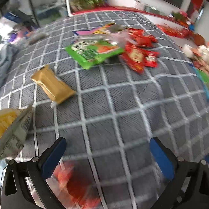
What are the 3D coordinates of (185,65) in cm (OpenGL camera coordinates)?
(18.9, 9.6, -16.1)

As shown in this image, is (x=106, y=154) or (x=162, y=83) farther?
(x=162, y=83)

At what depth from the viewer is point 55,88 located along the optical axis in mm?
122

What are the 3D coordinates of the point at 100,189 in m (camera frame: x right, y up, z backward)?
(-0.005, -0.096, -0.081)

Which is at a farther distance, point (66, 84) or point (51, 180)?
point (66, 84)

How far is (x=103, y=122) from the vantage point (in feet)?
0.365

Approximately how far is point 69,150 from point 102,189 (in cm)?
5.9

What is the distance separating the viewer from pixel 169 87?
0.132m

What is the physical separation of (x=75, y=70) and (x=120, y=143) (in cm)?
12.1

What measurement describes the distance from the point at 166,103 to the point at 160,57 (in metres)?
0.105

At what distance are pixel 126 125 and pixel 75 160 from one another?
2.81 inches

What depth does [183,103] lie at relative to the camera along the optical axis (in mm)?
123

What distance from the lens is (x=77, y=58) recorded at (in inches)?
5.71

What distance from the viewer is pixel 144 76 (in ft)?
0.454

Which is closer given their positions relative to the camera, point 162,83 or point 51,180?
point 51,180

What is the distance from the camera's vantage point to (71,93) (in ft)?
0.408

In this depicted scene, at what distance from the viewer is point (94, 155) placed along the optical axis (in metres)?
0.097
